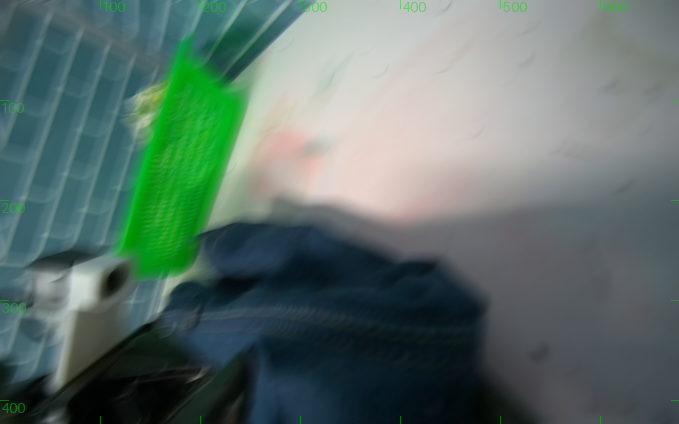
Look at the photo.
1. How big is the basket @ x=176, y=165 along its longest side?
30.9 centimeters
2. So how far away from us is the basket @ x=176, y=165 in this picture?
34.6 centimeters
